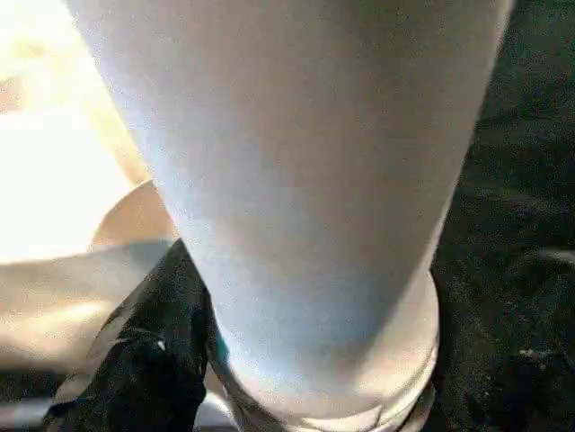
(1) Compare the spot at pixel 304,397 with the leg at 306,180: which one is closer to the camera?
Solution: The leg at 306,180, I think.
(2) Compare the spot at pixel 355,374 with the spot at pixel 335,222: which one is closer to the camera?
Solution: The spot at pixel 335,222, I think.
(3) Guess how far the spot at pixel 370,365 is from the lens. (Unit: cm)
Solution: Maybe 6.9 centimeters.
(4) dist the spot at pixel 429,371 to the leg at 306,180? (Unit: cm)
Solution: Straight line: 5.4 centimeters.
